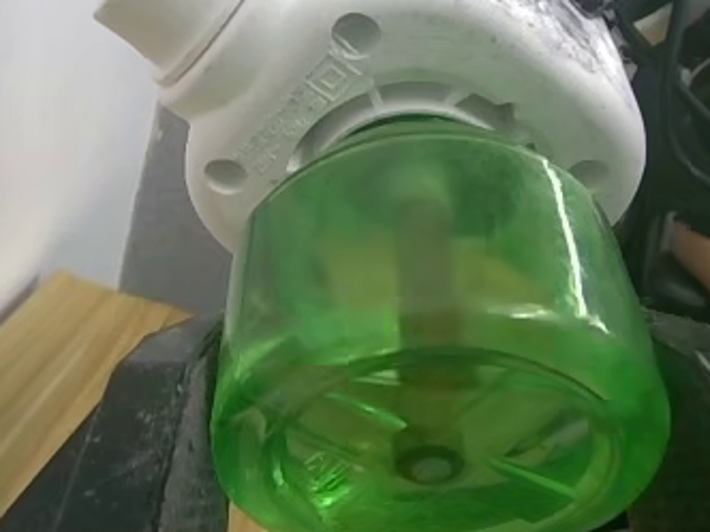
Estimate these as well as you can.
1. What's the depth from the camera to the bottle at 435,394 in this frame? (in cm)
Approximately 7.4 centimetres.
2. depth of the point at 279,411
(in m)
0.075 metres or so.
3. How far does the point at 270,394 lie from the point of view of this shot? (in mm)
The camera is 73 millimetres from the point at 270,394.
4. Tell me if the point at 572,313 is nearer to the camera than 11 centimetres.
Yes
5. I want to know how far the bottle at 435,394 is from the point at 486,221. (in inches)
Close to 0.7 inches.
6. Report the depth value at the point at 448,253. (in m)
0.075 metres or so.
